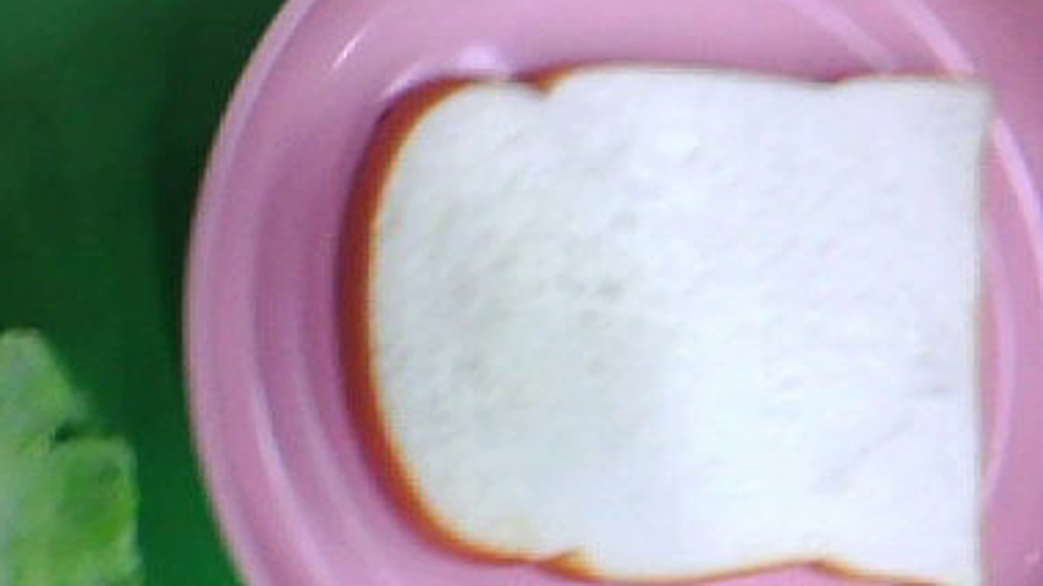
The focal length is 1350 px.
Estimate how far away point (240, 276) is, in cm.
24.2
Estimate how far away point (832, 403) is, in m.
0.26
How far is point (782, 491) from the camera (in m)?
0.26
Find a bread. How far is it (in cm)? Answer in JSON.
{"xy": [661, 304], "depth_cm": 25.2}
